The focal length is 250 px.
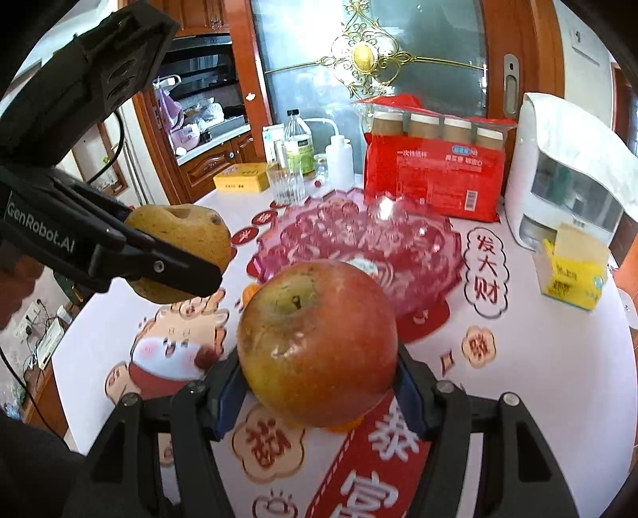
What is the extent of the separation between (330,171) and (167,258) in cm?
51.9

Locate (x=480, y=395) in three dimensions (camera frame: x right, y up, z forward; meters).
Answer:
(0.178, -0.134, 0.203)

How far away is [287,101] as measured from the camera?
576mm

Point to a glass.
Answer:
(285,183)

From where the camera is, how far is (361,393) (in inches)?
2.89

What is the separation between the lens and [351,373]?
0.070 meters

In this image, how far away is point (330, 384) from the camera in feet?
0.225

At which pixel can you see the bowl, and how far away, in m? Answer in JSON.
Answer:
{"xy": [359, 239], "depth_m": 0.405}

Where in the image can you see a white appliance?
(558, 179)

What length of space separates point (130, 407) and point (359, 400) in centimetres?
7.9

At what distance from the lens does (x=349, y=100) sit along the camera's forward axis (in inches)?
20.12

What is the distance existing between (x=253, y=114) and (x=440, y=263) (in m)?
0.691

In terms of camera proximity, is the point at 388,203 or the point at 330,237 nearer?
the point at 388,203

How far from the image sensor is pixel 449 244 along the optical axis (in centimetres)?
29.5

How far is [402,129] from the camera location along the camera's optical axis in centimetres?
36.4

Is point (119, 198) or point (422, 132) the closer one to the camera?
point (422, 132)

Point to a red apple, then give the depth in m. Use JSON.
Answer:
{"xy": [319, 343], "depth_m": 0.069}

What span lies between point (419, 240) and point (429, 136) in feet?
0.652

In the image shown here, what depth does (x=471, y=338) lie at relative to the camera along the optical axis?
25.4cm

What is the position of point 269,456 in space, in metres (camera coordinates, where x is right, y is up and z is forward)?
(-0.051, -0.184, 0.193)

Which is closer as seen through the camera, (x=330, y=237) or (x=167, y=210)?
(x=167, y=210)
